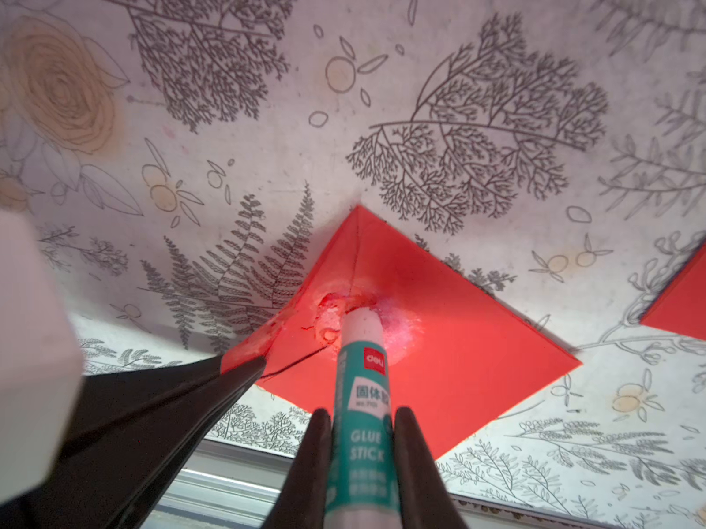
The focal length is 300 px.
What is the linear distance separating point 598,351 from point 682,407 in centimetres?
5.4

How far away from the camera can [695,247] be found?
0.311 feet

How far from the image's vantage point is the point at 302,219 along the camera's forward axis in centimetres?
10.7

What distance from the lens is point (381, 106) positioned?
88 millimetres

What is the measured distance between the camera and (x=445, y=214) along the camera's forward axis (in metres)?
0.101

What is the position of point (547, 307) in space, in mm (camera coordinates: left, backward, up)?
(-75, -112, -16)

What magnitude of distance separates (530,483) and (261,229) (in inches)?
7.85

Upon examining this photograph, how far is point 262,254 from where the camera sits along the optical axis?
0.384 ft

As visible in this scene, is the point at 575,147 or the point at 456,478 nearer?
the point at 575,147

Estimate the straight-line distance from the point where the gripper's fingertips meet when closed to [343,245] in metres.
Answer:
0.058

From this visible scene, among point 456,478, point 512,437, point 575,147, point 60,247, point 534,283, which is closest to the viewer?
point 575,147

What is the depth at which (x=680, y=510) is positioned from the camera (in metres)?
0.165

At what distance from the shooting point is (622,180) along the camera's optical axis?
8.8 cm

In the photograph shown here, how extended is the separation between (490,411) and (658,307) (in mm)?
79

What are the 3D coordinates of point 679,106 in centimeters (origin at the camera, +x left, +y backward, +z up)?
(-9.0, -7.7, 4.1)

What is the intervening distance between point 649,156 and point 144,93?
0.157m

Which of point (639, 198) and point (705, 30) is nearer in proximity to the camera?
point (705, 30)

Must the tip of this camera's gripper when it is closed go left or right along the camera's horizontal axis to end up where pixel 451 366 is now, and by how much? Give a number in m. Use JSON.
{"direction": "right", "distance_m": 0.041}

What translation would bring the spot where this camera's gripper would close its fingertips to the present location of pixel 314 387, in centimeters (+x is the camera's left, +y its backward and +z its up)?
(2.3, -5.7, -0.9)

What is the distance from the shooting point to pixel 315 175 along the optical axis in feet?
0.327

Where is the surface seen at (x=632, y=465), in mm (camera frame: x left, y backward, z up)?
(-148, -153, -99)

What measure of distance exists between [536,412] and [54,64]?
22.7 centimetres

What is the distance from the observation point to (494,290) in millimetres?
110

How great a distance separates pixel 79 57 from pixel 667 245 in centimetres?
19.9

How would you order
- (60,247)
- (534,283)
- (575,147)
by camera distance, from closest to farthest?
(575,147), (534,283), (60,247)

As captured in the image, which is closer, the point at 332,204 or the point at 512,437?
the point at 332,204

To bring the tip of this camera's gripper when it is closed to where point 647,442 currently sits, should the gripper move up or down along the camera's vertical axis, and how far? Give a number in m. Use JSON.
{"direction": "down", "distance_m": 0.033}
